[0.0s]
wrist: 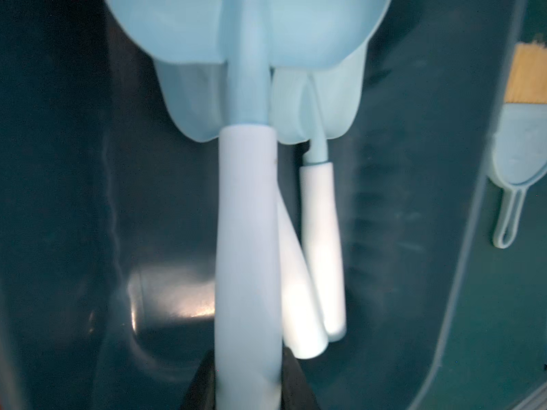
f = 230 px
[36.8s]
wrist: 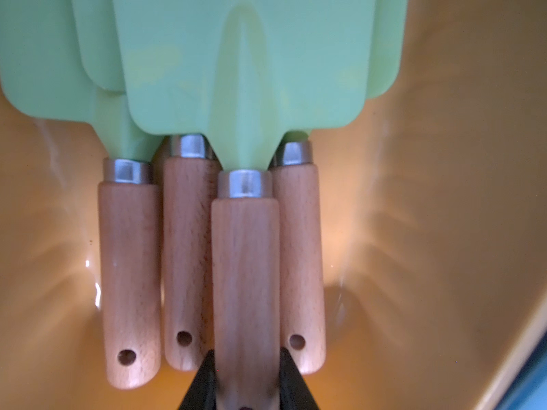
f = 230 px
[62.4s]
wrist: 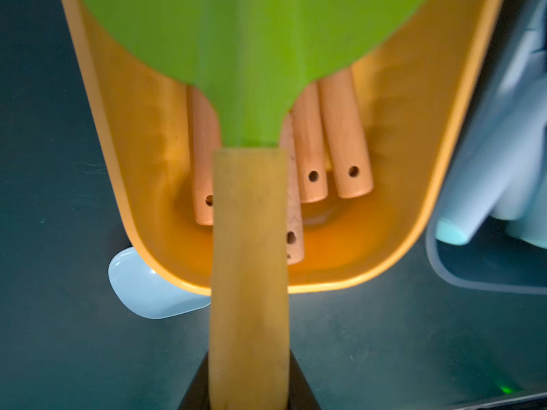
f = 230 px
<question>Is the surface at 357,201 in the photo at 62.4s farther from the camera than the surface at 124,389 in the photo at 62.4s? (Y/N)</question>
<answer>N</answer>
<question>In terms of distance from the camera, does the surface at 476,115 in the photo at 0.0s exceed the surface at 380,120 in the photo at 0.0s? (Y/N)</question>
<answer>N</answer>
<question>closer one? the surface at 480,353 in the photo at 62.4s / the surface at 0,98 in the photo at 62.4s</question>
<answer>The surface at 0,98 in the photo at 62.4s</answer>
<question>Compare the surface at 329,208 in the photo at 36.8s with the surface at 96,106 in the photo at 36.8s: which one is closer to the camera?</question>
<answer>The surface at 96,106 in the photo at 36.8s</answer>
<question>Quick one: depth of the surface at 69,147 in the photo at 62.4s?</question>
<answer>Roughly 15.4 cm</answer>
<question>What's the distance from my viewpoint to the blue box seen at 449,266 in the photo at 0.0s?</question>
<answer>Roughly 11.4 cm</answer>
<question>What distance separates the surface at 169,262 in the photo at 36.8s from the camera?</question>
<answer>Roughly 8.4 cm</answer>
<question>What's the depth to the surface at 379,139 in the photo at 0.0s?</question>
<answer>Roughly 14.0 cm</answer>
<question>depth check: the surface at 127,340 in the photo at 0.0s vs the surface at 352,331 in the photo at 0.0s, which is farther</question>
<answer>The surface at 352,331 in the photo at 0.0s</answer>
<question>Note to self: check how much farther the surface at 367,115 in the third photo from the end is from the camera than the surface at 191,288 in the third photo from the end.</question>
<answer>Roughly 2.2 cm</answer>
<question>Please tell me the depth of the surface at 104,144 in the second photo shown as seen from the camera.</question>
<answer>Roughly 7.9 cm</answer>
